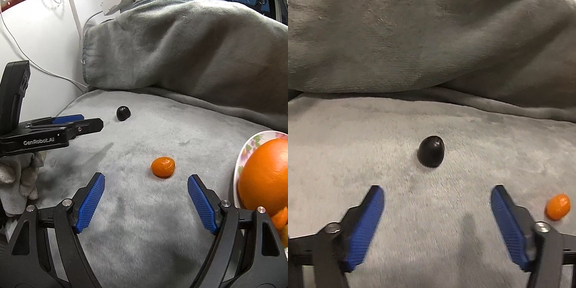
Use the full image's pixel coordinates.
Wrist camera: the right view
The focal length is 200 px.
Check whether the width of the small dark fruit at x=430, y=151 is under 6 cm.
Yes
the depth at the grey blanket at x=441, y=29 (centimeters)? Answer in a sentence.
The grey blanket at x=441, y=29 has a depth from the camera of 18.1 cm.
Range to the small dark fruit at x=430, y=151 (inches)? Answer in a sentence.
The small dark fruit at x=430, y=151 sits 6.7 in from the camera.
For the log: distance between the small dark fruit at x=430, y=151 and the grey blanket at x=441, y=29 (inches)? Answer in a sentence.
The 3D distance between the small dark fruit at x=430, y=151 and the grey blanket at x=441, y=29 comes to 4.9 in.
